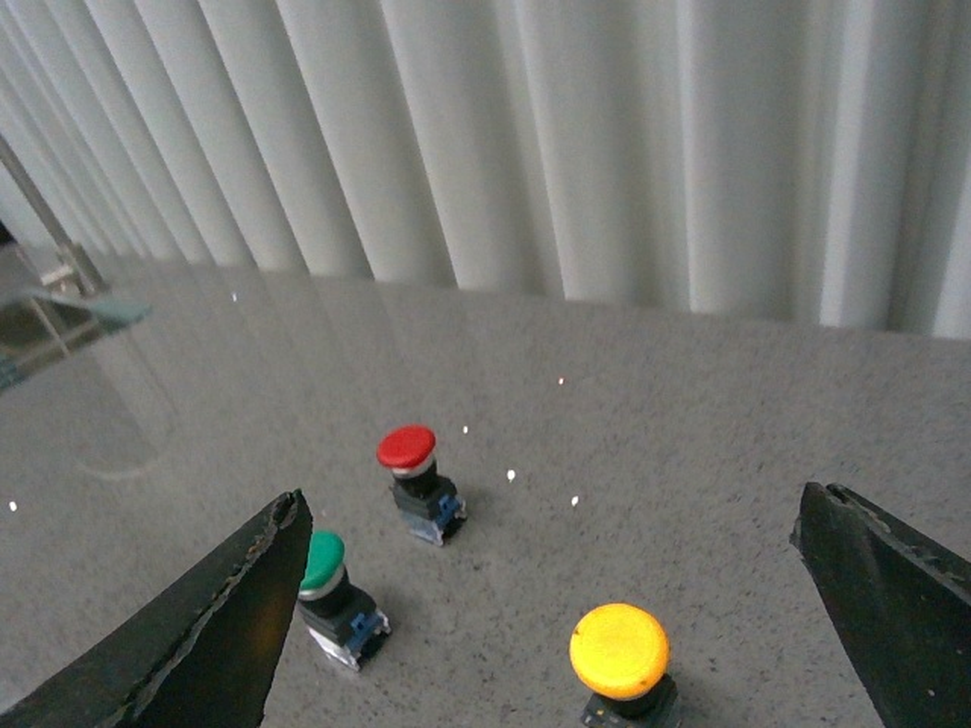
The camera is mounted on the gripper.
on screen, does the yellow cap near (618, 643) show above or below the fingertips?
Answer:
Below
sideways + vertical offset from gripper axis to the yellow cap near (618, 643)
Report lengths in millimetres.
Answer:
Right by 43 mm / down by 140 mm
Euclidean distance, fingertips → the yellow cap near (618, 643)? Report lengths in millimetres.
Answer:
Around 164 mm
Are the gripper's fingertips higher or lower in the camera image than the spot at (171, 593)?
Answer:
Higher
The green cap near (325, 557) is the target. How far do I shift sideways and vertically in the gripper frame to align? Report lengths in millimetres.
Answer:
Left by 90 mm / down by 167 mm
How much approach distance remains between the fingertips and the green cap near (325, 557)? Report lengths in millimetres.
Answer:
Around 143 mm
